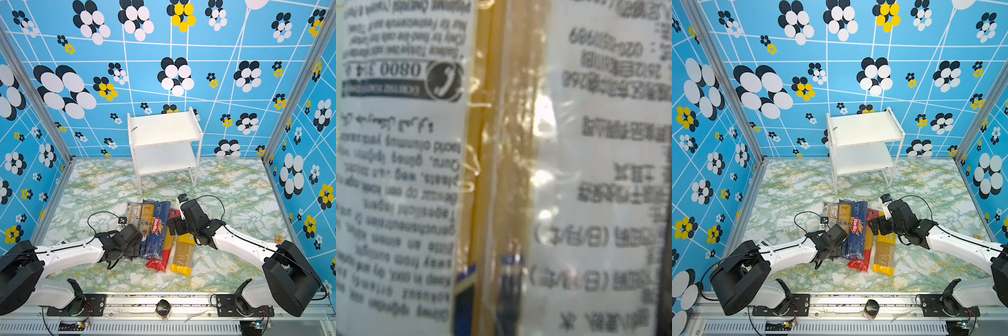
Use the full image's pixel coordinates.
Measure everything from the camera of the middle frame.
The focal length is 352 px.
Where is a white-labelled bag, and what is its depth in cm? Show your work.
Pixel: (400, 169)
Edge pixels: (338, 145), (668, 168)
Size in pixels = sqrt((668 - 338)^2 + (168 - 145)^2) = 331 px
Actual size ≈ 6.9 cm
Depth = focal length * actual size / size in pixels = 352 * 6.9 / 331 = 7.3 cm
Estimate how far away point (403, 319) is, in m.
0.07
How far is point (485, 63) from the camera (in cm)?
6.7
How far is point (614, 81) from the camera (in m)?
0.07
